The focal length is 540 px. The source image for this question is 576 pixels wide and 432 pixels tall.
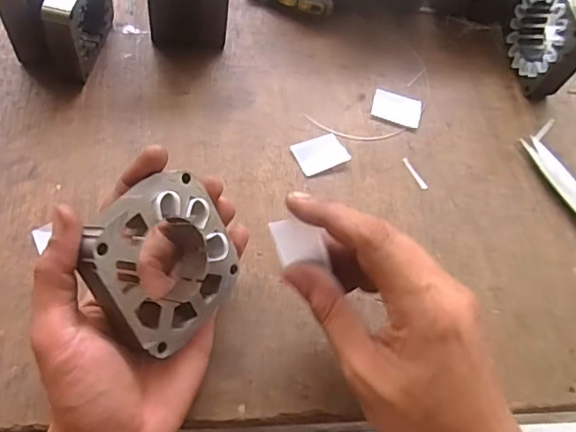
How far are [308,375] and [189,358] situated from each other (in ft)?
0.255

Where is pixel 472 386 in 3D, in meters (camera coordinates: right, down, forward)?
(0.080, 0.075, 0.263)

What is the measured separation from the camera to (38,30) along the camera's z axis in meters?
0.356

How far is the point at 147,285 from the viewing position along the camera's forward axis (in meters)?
0.312

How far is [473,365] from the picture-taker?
265 mm

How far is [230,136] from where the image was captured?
40.6cm

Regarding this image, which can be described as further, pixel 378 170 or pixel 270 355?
pixel 378 170

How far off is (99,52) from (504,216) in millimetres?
330

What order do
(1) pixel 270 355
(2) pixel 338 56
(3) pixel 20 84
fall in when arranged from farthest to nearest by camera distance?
(2) pixel 338 56, (3) pixel 20 84, (1) pixel 270 355

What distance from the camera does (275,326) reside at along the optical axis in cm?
35.4

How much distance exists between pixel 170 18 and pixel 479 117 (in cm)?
25.5

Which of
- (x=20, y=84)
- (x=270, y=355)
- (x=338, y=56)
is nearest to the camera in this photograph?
(x=270, y=355)

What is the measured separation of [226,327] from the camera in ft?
1.139

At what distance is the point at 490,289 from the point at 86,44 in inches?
13.02

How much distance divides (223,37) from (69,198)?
0.580ft

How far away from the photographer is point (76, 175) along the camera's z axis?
37.3cm

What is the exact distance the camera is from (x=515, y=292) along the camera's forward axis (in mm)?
386

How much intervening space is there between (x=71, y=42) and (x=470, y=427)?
328 millimetres

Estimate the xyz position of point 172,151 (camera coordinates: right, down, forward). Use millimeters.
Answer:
(-85, -47, 389)

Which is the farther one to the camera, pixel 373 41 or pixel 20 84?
pixel 373 41

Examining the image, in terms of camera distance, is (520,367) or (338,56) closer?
(520,367)

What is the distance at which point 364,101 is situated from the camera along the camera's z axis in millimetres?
437

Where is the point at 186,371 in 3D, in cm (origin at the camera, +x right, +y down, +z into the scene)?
(-5.6, 8.5, 30.3)
